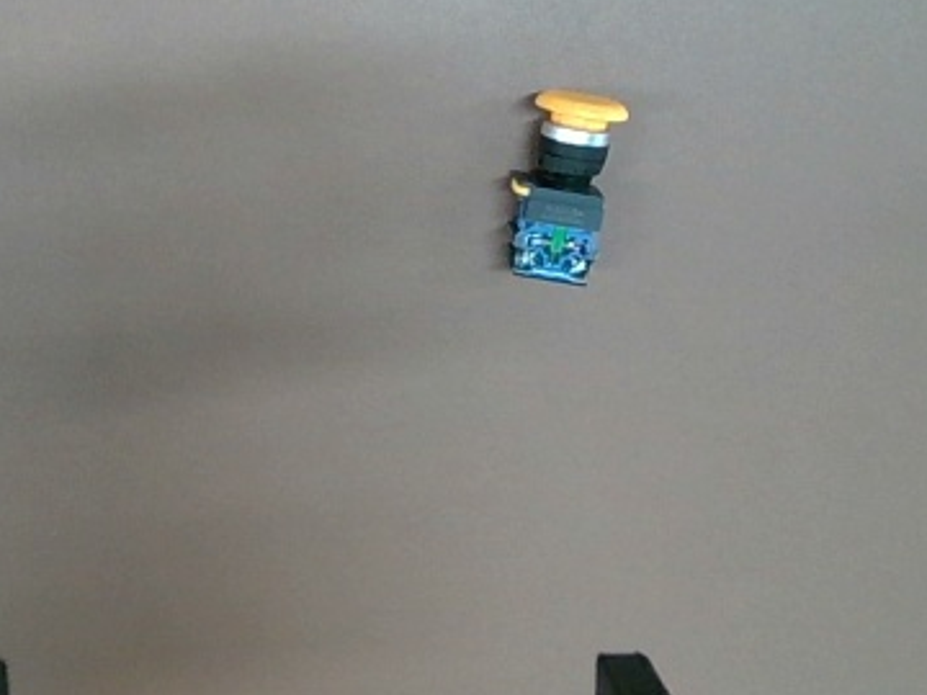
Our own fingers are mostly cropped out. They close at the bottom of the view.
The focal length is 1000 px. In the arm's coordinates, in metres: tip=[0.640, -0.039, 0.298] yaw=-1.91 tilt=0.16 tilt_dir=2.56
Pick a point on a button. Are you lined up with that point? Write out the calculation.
Button: at (562, 194)
Going straight down, the gripper lands at: (363, 270)
Error right in the image ≈ 0.085 m
Error up in the image ≈ 0.038 m
Image right, in the arm's axes = (cos(yaw), sin(yaw)) = (cos(-1.91), sin(-1.91)) = (-0.333, -0.943)
Image up, in the arm's axes = (-sin(yaw), cos(yaw)) = (0.943, -0.333)
Move = error right × image right + error up × image up = 0.085 × (-0.333, -0.943) + 0.038 × (0.943, -0.333) = (0.008, -0.093) m
Target = tip + move = (0.640, -0.039) + (0.008, -0.093) = (0.648, -0.132) m
Distance to move = √(0.008² + (-0.093)²) = 0.093 m
Lined up (within 0.02 m)? 0.093 ≥ 0.02, so no
